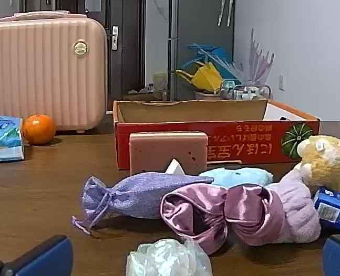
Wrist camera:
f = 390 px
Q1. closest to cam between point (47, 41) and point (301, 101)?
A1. point (47, 41)

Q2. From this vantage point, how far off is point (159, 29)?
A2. approx. 492 cm

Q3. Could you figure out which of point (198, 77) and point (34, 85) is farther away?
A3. point (198, 77)

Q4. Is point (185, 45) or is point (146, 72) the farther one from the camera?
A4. point (146, 72)

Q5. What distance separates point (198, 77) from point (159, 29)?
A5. approx. 216 cm

